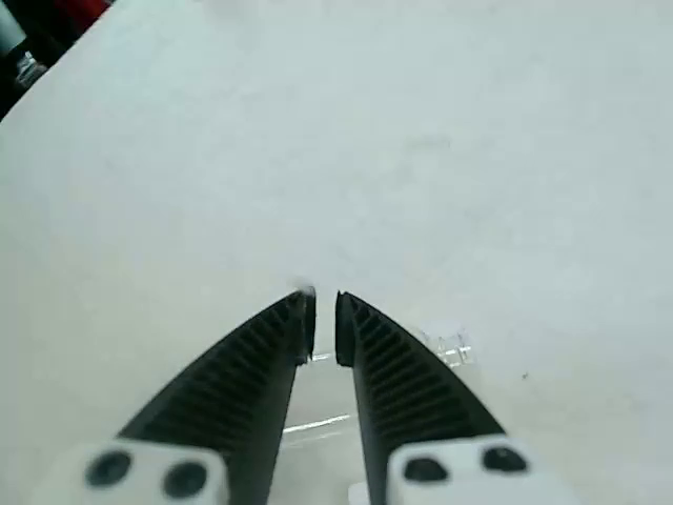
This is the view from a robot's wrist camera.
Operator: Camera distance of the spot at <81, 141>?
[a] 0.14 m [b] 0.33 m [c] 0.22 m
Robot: b
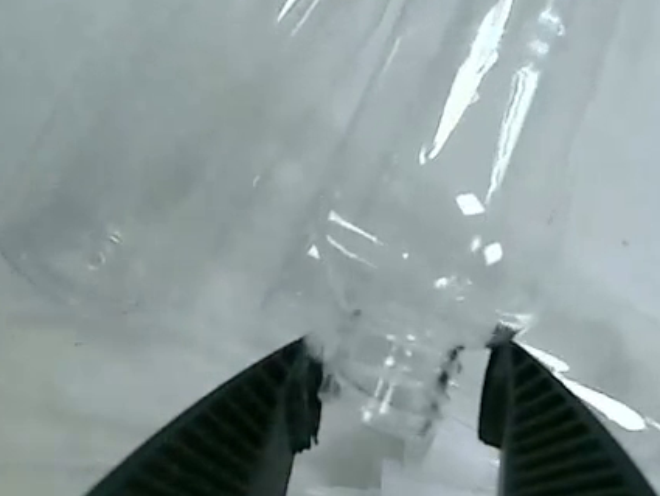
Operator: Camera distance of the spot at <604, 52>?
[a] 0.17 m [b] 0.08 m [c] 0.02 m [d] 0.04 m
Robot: a
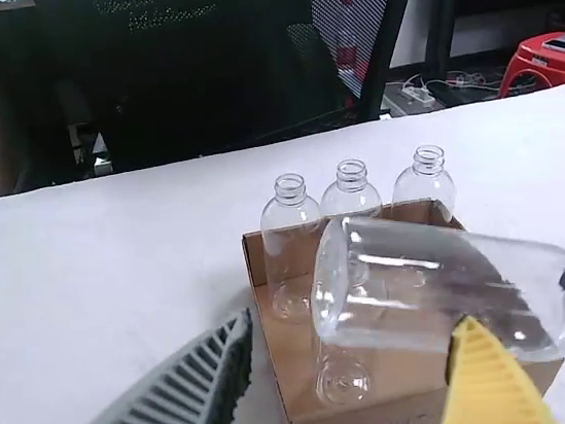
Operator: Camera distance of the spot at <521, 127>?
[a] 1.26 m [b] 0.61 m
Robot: b
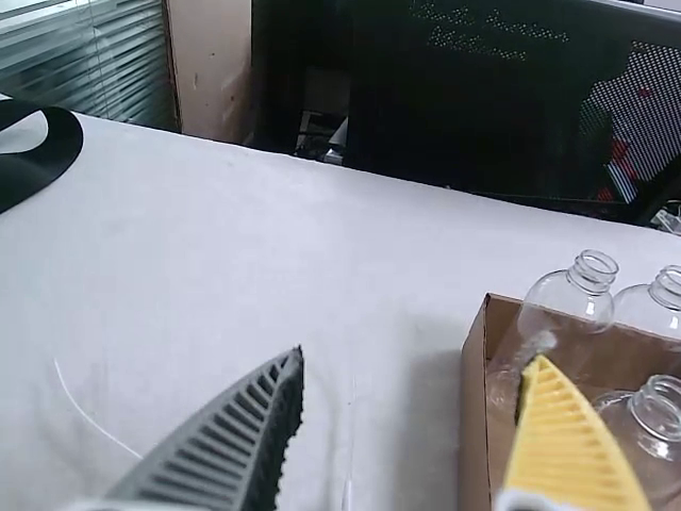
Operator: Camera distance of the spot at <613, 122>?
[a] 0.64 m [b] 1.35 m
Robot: a
